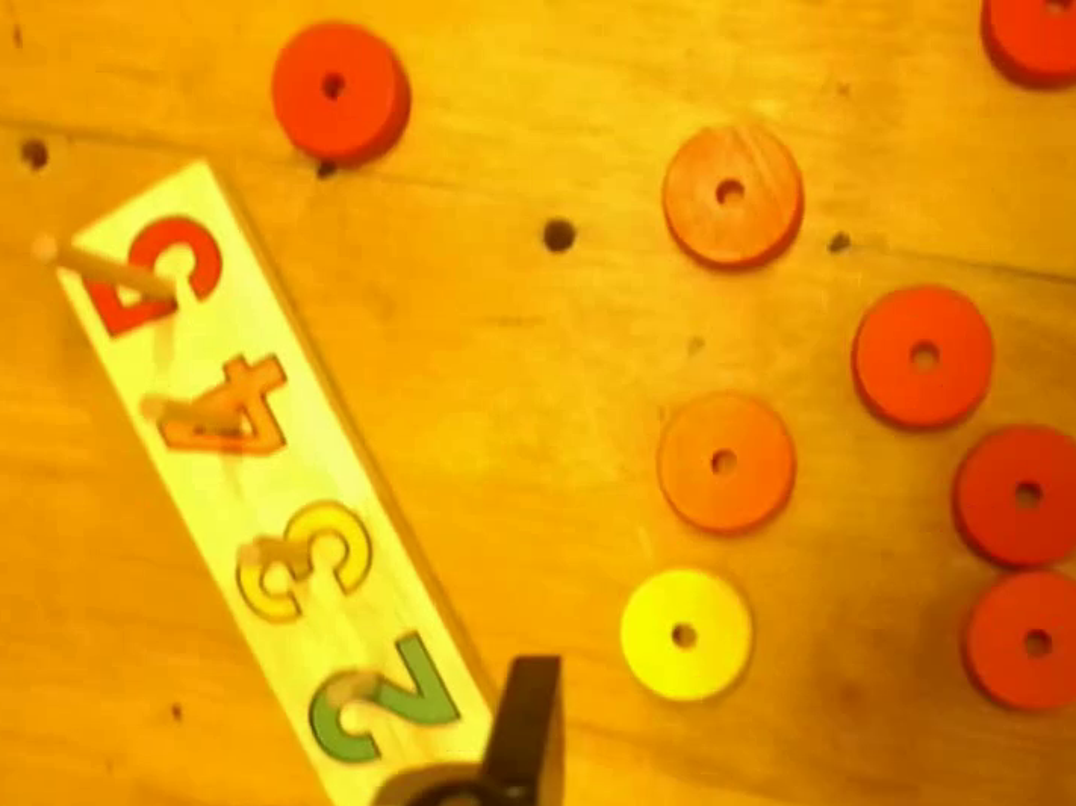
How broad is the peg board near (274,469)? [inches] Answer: approximately 2.2 in
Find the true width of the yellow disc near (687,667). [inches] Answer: approximately 1.4 in
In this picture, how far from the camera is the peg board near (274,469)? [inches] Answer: approximately 12.2 in
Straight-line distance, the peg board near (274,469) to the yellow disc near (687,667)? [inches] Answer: approximately 5.0 in
